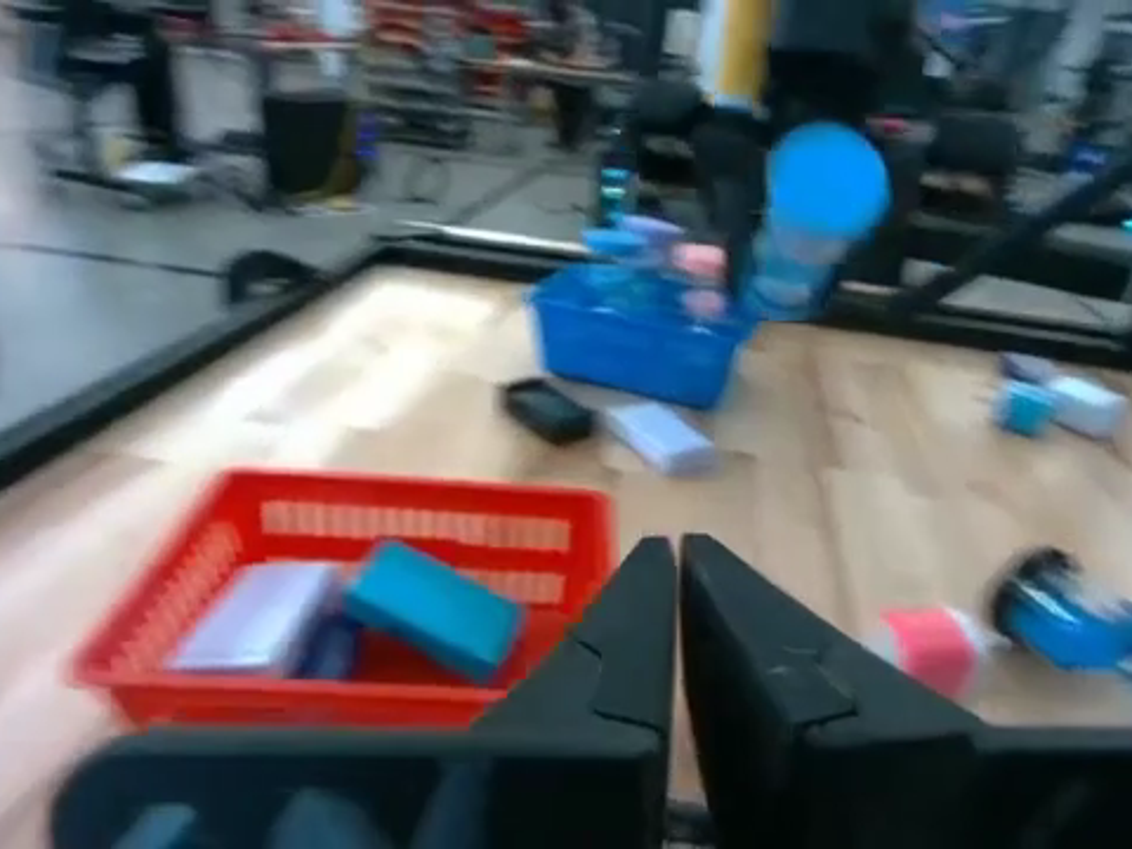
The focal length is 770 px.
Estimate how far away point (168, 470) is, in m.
0.39
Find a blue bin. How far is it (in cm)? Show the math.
Position in the image: (640, 352)
Opposite edges: (531, 308), (735, 358)
Span in the image = √((735 − 531)² + (358 − 308)²) = 210 px
Actual span ≈ 14.2 cm
Depth = focal length × actual span / span in the image = 770 × 14.2 / 210 = 52.1 cm
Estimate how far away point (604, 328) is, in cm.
51.9
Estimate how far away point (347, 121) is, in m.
4.11
